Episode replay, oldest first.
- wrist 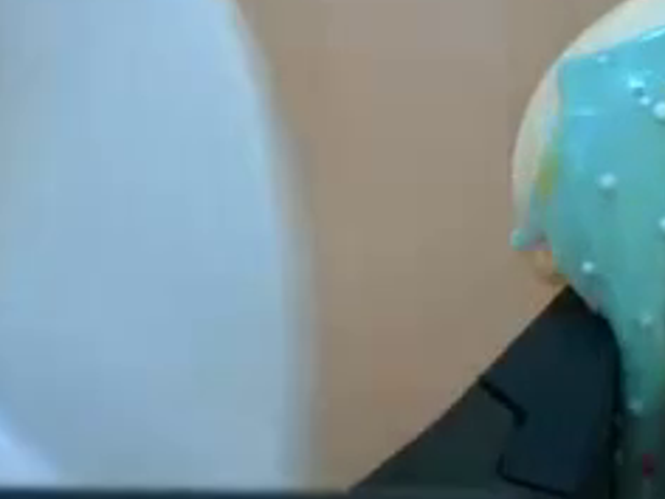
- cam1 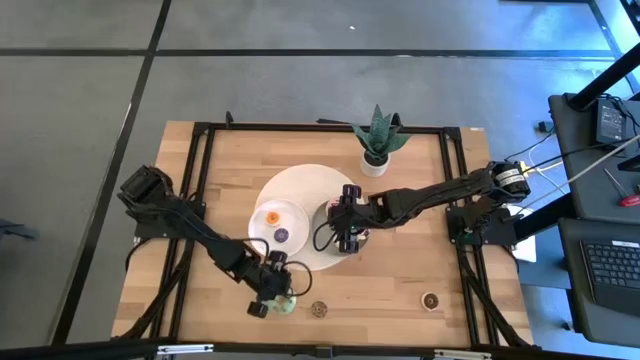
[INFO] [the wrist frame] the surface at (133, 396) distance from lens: 0.177 m
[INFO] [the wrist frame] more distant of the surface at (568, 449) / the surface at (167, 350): the surface at (167, 350)
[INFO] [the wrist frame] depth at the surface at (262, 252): 0.177 m
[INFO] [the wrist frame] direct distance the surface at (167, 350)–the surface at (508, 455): 0.120 m
